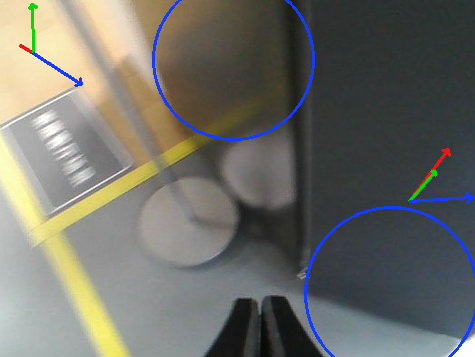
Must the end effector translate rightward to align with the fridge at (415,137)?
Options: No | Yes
Yes
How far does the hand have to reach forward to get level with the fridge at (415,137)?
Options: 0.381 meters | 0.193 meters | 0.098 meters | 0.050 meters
0.381 meters
